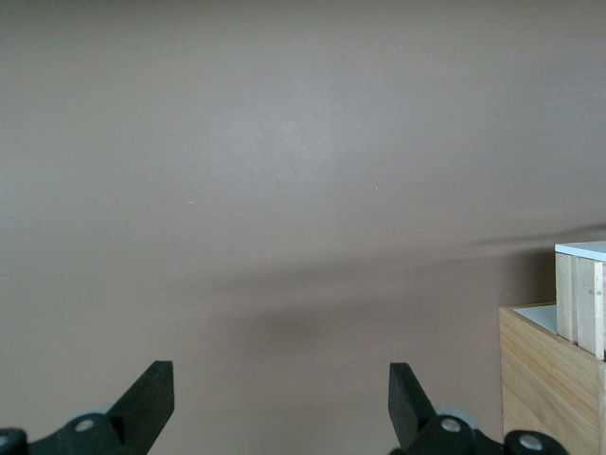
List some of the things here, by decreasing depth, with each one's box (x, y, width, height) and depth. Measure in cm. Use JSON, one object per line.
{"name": "light wooden box", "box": [500, 307, 106, 148], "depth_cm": 45.3}
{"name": "white-topped wooden block", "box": [555, 242, 51, 117], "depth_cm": 40.4}

